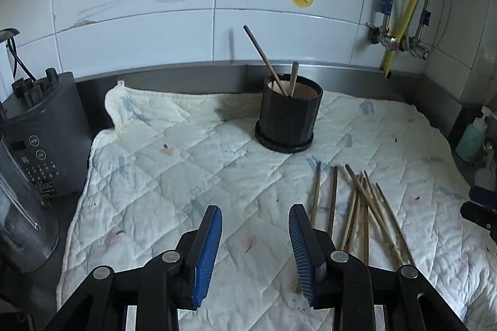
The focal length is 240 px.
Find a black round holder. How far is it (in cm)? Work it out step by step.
Location: (284, 128)
Edges: (260, 108), (315, 119)
Size in the image = √((315 − 260)² + (119 − 108)²) = 56 px
Actual size ≈ 9.8 cm
Distance from the camera = focal length × actual size / size in the image = 240 × 9.8 / 56 = 42.0 cm
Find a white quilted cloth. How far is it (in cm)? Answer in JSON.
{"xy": [175, 154], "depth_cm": 39.8}
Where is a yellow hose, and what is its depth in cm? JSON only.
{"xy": [402, 25], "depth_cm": 46.8}
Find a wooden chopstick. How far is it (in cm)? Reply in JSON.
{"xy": [247, 30], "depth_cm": 40.3}
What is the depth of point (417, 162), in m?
0.44
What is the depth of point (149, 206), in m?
0.31
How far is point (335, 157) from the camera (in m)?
0.43
